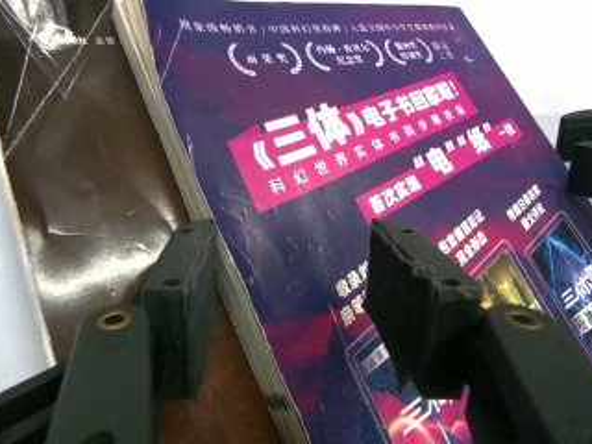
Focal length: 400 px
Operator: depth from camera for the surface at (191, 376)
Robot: The estimated depth of the surface at (191, 376) from the camera is 69 millimeters.
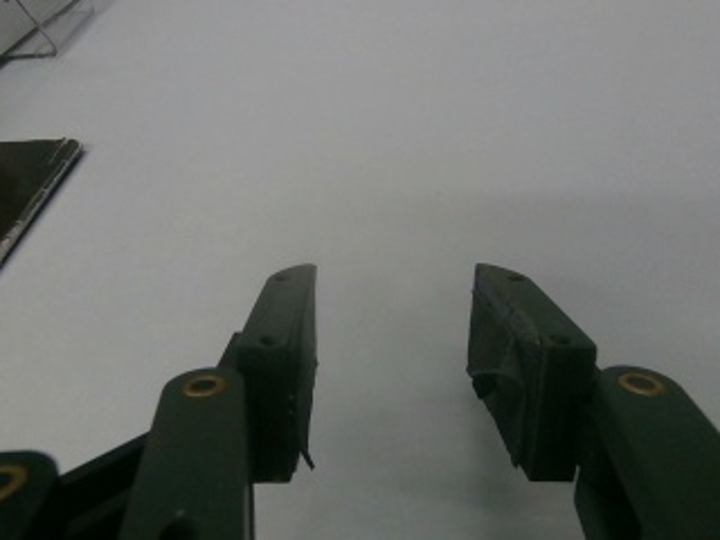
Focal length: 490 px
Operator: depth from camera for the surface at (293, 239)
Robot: The estimated depth of the surface at (293, 239) from the camera is 161 millimeters.
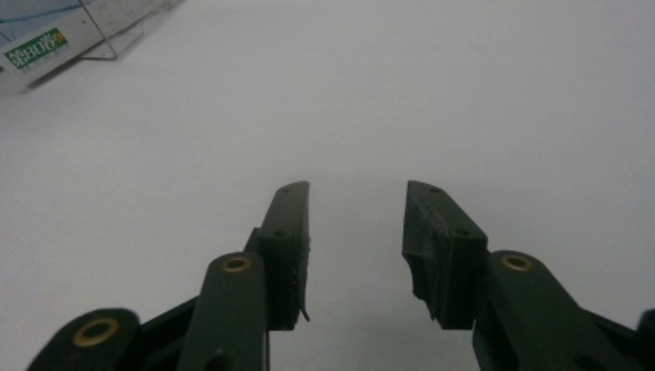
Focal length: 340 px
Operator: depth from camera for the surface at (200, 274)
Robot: The estimated depth of the surface at (200, 274) from the camera is 155 millimeters.
